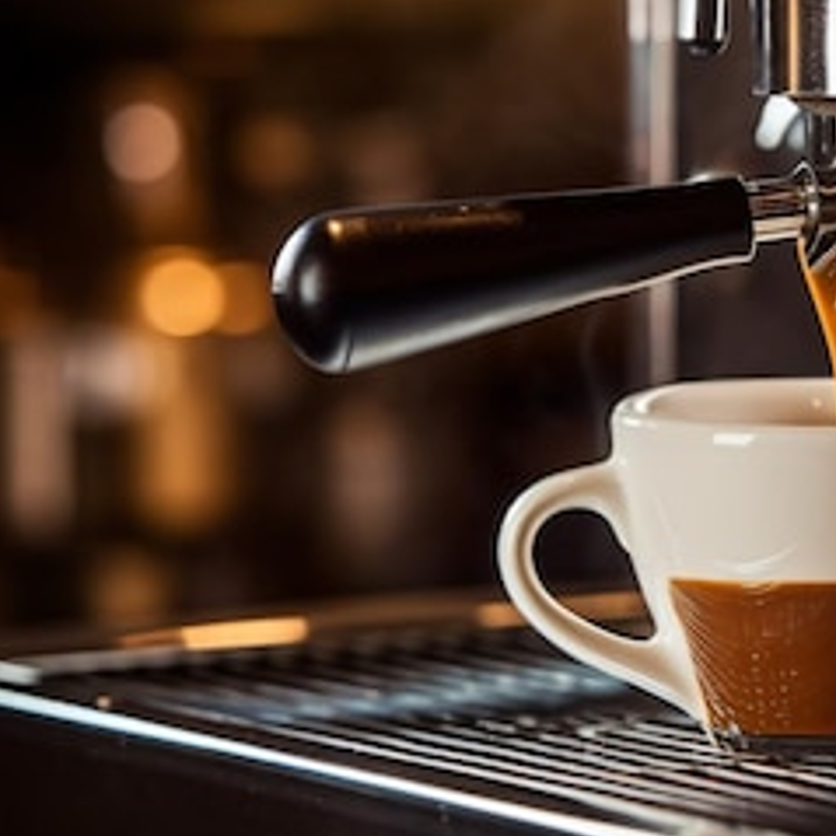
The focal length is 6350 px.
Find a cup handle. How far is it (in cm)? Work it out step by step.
Location: (568, 624)
Edges: (529, 487), (697, 718)
Span in the image = √((697 - 529)² + (718 - 487)²) = 286 px
True span ≈ 5.2 cm
Depth = focal length × true span / span in the image = 6350 × 5.2 / 286 = 115.5 cm
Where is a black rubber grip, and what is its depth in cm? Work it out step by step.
Location: (491, 264)
Edges: (274, 302), (750, 215)
Span in the image = √((750 - 274)² + (302 - 215)²) = 484 px
True span ≈ 8.1 cm
Depth = focal length × true span / span in the image = 6350 × 8.1 / 484 = 106.3 cm
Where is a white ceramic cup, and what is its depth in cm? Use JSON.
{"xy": [830, 561], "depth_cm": 112.5}
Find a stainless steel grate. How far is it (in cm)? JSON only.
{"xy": [690, 785], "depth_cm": 110.9}
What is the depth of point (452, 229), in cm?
106.7
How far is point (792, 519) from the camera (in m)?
1.12
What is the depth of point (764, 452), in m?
1.12
